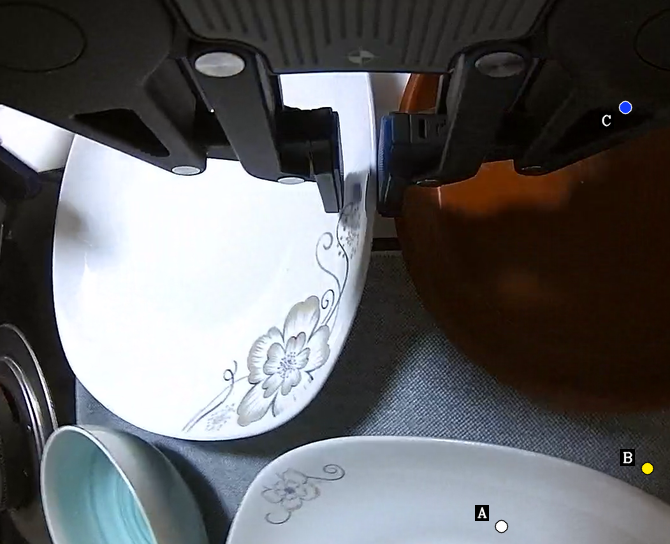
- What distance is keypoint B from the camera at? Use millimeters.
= 112
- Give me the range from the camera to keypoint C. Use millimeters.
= 68
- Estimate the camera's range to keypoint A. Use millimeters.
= 128
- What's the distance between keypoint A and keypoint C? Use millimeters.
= 123
